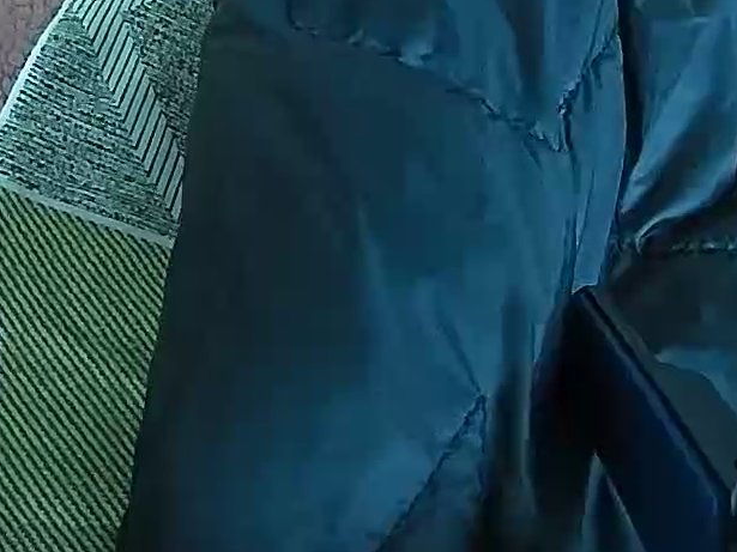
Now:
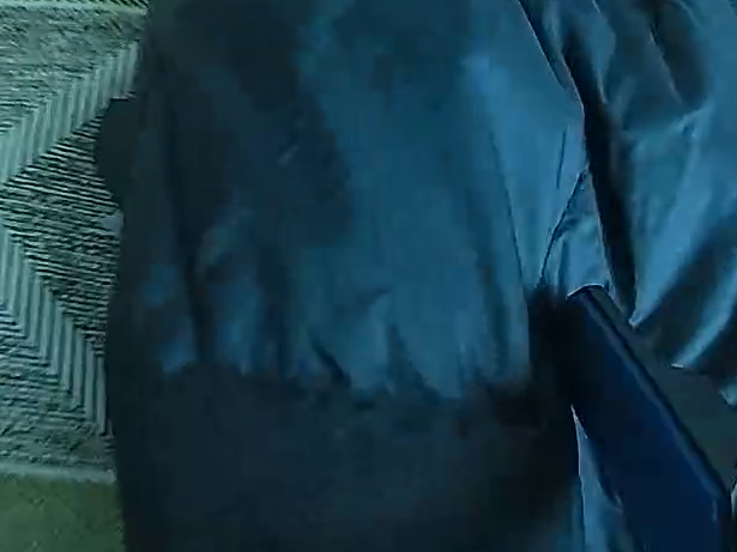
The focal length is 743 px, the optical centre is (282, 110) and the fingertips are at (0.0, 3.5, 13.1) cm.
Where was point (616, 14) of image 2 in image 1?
out of view
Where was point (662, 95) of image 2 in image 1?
[676, 1]
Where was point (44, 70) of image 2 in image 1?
out of view
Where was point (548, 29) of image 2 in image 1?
out of view
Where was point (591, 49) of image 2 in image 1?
out of view
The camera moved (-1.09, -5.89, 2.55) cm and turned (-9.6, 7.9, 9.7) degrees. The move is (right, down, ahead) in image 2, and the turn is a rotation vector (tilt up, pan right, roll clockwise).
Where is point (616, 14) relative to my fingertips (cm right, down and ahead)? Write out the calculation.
Match in image 1: out of view, so can't triangulate
Depth: about 14.7 cm
Right of the camera: about 7.2 cm
Down from the camera: about -2.1 cm
From the fingertips = (right, down, depth) - fingertips = (7.2, -2.1, 14.7) - (0.0, 3.5, 13.1) = (7.2, -5.6, 1.6) cm
Would the fingertips close on that exact spot? no
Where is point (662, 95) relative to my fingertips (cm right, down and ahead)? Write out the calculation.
Match in image 1: (676, 1)
Lens distortion: large, but it mostly cancels out here
Without the rotation = (676, 1) rotated by (9.6, -7.9, -9.7) degrees = (534, -176)
Disparity in y = -176 - 95 = -271 px
Pixels from centre = -176 - 110 = -286 px
Depth = (focal length * move down - pixels from centre * move ahead) / disparity = (743 * (-5.89) - (-286) * 2.55) / (-271) = (-4376.27 - (-729.3)) / (-271) = -3646.97 / (-271) = 13.5 cm
Right of the camera: about 7.6 cm
Down from the camera: about -0.3 cm
From the fingertips = (right, down, depth) - fingertips = (7.6, -0.3, 13.5) - (0.0, 3.5, 13.1) = (7.6, -3.8, 0.4) cm
Would the fingertips close on that exact spot? no
